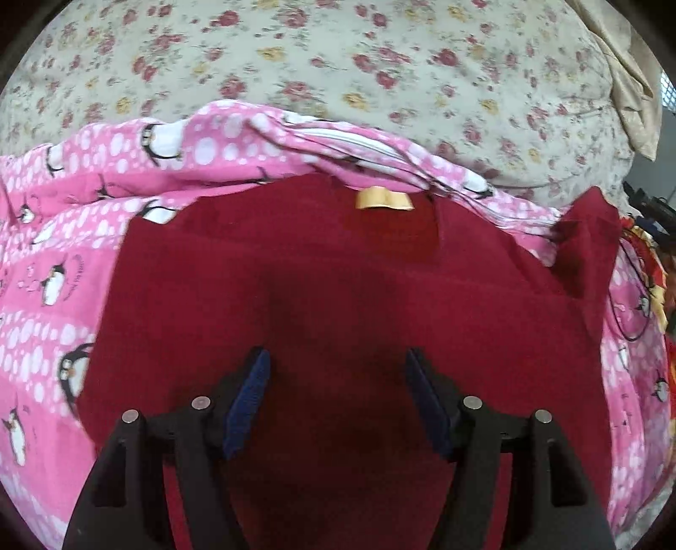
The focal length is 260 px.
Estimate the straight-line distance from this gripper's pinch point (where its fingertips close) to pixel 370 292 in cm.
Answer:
4.4

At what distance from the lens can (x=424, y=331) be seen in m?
0.148

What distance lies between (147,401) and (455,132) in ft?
1.124

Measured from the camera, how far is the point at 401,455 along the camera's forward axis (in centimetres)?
10.7

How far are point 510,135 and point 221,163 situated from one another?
33.8 centimetres

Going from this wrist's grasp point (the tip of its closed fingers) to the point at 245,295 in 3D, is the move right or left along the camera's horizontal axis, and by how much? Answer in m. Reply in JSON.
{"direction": "left", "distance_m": 0.053}

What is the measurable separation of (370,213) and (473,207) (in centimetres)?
13.5

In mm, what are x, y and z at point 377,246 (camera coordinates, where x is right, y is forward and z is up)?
(29, 188, 27)

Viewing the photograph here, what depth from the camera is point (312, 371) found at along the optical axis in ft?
0.412

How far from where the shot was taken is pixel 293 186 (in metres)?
0.203

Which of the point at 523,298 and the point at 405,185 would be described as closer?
the point at 523,298

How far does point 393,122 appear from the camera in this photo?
8.39 inches

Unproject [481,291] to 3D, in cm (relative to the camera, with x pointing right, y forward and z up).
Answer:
(10.7, 17.3, -0.6)

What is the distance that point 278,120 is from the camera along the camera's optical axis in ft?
0.625

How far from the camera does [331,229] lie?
18.4cm

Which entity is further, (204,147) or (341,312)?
(204,147)

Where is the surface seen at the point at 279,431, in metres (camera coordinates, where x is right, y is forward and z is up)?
(-0.028, 0.106, -0.069)

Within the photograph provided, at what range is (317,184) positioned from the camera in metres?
0.207

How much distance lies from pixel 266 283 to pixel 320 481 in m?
0.112

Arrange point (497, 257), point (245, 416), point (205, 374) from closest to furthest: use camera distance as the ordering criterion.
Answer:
point (245, 416) → point (205, 374) → point (497, 257)

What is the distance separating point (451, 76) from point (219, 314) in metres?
0.339

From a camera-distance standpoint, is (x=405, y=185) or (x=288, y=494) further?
(x=405, y=185)

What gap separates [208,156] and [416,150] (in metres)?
0.186

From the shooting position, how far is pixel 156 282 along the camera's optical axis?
13.3cm

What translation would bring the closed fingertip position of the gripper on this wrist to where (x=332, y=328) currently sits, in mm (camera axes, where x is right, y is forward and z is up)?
(-3, 8, 11)

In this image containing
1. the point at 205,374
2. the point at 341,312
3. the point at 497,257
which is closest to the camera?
the point at 205,374

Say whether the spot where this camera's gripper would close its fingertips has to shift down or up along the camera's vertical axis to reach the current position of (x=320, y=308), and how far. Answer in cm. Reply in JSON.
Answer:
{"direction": "up", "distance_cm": 2.1}
